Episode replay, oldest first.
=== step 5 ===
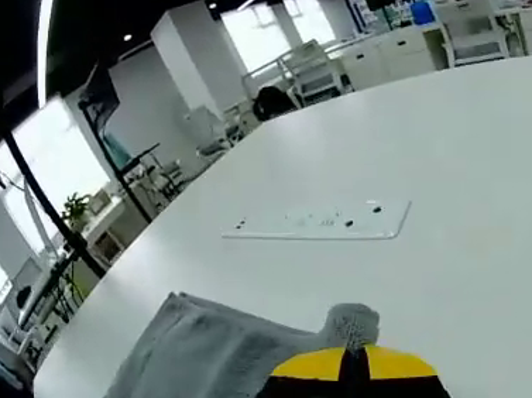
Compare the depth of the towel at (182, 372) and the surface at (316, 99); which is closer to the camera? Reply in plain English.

The closer one is the towel at (182, 372).

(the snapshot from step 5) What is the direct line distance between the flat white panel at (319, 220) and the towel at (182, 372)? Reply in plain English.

roughly 235 millimeters

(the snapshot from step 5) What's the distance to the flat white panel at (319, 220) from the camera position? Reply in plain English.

Its depth is about 353 millimeters.

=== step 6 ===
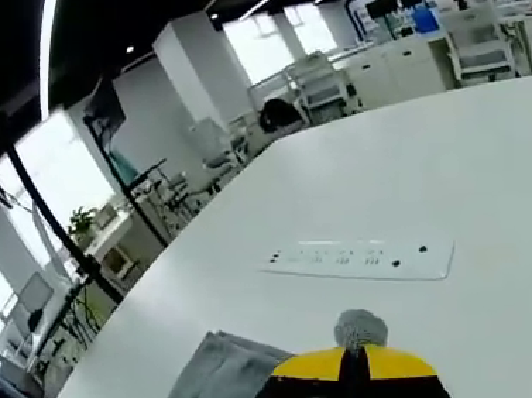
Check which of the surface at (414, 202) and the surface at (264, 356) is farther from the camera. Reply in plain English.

The surface at (414, 202) sits farther back.

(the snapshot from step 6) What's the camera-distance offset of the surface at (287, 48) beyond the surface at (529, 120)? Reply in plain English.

5596 millimeters farther.

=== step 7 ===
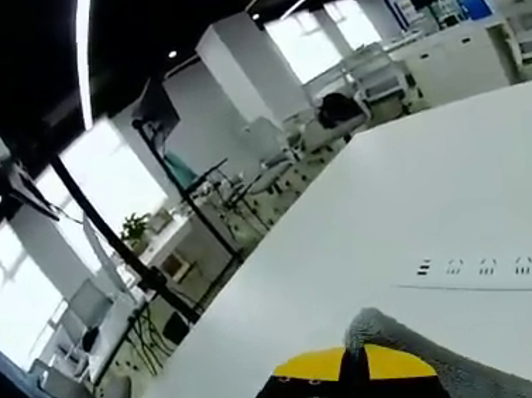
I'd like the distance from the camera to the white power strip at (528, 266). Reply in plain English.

The camera is 210 millimeters from the white power strip at (528, 266).

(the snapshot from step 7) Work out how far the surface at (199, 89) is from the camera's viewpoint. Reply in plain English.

I'd estimate 4963 millimeters.

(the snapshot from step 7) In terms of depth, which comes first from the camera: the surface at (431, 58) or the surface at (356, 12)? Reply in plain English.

The surface at (431, 58) is nearer the lens.

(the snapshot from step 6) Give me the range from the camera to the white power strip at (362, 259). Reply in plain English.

About 336 millimeters.

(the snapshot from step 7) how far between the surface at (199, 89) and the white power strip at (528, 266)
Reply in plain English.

My estimate is 5360 millimeters.

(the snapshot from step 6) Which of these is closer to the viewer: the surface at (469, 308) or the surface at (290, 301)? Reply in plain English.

The surface at (469, 308) is closer.

